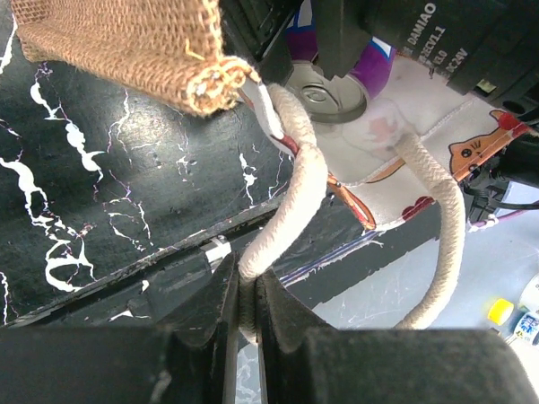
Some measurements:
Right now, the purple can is 91 mm from the gripper tips.
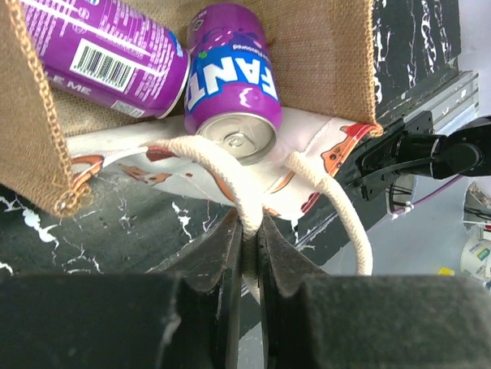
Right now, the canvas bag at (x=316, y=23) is 139 mm from the gripper tips.
